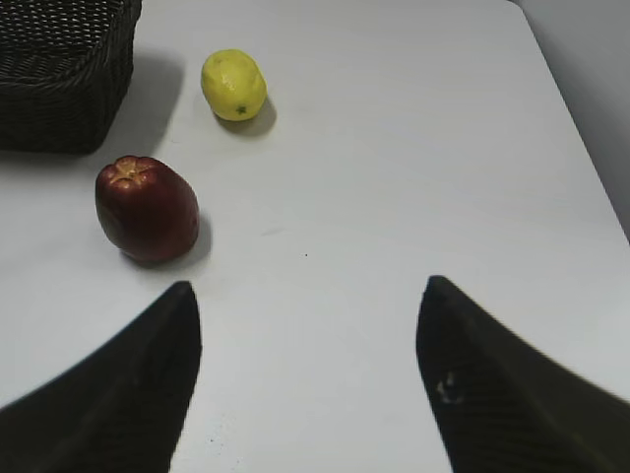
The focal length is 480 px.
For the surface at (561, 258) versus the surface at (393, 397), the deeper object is the surface at (561, 258).
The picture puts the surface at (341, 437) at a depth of 29 cm.
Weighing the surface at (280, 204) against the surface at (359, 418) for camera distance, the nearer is the surface at (359, 418).
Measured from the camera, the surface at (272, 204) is 39 cm away.
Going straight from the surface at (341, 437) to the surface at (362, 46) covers 39 cm.
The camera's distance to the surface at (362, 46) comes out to 52 cm.
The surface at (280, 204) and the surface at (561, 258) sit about 21 cm from each other.
